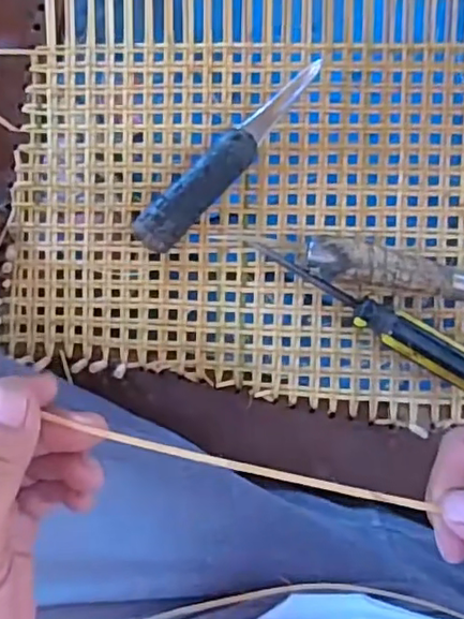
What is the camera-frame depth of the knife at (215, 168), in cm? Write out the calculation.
Edges: (321, 63), (141, 244)
Physical size parallel to the image plane ≈ 16.0 cm
Apparent size = √((321 − 141)² + (244 − 63)²) = 255 px
Focal length ≈ 630 px
Depth = focal length × physical size ÷ apparent size = 630 × 16.0 ÷ 255 = 39.5 cm
